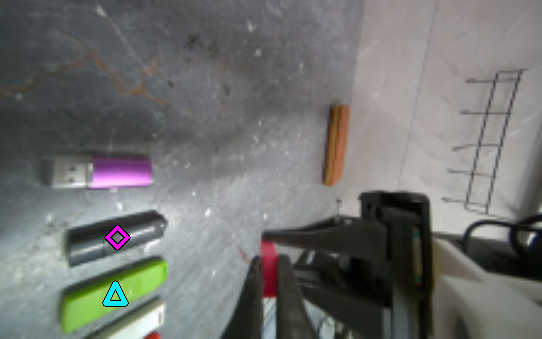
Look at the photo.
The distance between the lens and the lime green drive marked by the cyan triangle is 12.4 centimetres.
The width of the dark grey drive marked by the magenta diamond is 2.1 centimetres.
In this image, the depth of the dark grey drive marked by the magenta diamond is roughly 12.0 centimetres.
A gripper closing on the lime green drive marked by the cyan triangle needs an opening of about 2.1 centimetres.
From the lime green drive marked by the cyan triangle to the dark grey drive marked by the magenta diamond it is 3.6 centimetres.
